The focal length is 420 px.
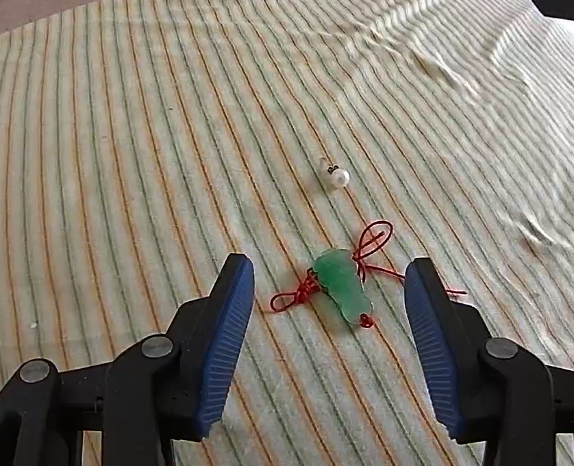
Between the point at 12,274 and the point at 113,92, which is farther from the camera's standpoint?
the point at 113,92

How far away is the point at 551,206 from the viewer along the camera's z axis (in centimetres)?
19.7

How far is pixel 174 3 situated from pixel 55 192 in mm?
158

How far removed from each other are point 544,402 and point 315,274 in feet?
0.357

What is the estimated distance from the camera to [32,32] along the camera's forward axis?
8.56 inches

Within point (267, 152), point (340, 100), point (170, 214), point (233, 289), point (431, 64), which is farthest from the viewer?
point (431, 64)

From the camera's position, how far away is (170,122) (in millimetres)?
195

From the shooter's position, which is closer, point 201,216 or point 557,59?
point 201,216

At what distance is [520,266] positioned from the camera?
0.581 feet

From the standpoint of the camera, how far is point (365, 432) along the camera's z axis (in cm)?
13.6

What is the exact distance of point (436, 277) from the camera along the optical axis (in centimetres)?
10.1

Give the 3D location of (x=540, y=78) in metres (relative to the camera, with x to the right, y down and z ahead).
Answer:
(0.187, -0.109, 0.257)

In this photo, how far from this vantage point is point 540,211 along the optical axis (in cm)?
19.4

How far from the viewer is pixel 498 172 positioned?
204 mm

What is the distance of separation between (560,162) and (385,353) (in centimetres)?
16.5

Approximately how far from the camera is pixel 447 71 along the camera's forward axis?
23.9 cm

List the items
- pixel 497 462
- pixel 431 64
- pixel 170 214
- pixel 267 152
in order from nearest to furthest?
pixel 497 462, pixel 170 214, pixel 267 152, pixel 431 64

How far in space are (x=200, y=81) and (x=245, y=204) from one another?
82 mm

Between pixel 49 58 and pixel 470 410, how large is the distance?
0.261 metres

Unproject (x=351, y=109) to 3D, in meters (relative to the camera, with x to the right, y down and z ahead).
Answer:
(0.033, -0.064, 0.212)

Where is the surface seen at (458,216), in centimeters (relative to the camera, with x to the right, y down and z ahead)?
(8.0, -0.6, 18.7)

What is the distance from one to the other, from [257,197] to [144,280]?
6.0cm

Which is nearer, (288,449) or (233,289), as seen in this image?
(233,289)
